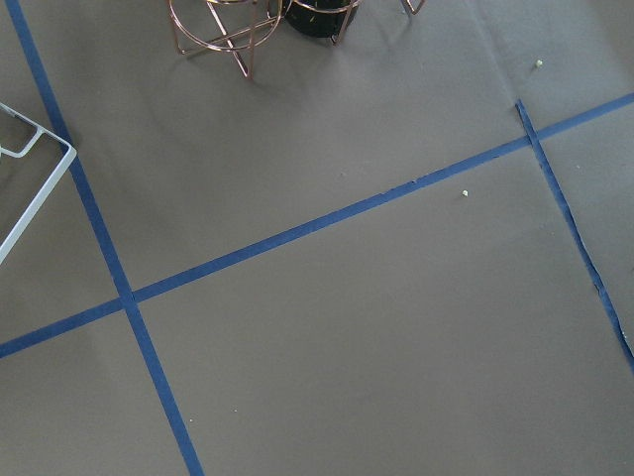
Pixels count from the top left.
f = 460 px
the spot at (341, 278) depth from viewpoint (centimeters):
40.0
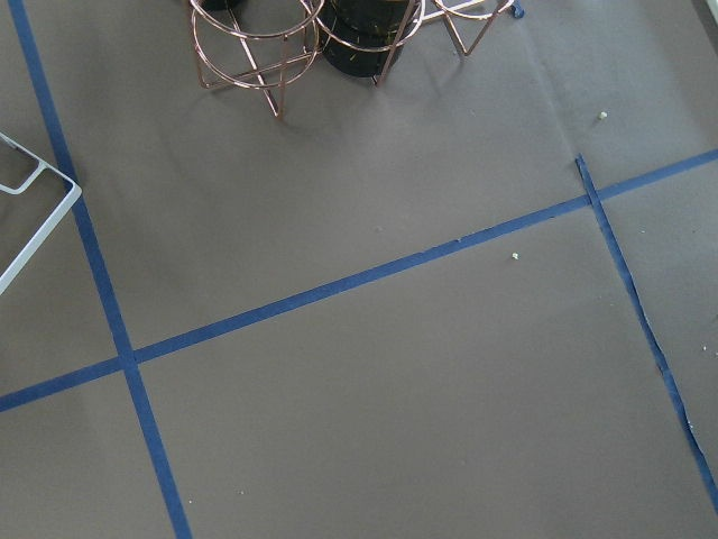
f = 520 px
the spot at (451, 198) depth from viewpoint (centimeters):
43.2
